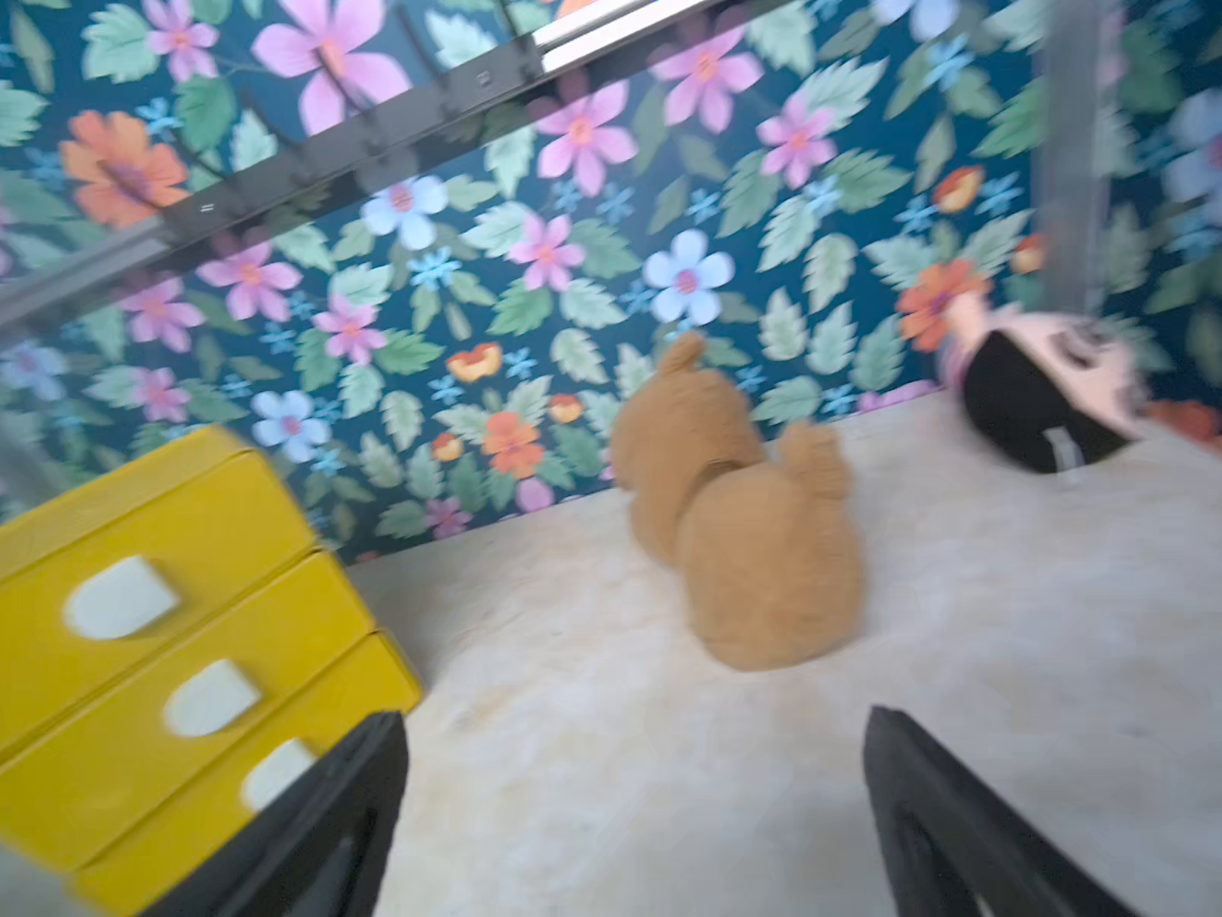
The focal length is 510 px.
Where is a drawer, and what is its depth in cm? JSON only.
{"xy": [65, 797], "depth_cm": 26.6}
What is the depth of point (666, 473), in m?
0.372
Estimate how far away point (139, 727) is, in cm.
28.2
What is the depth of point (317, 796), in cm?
7.9
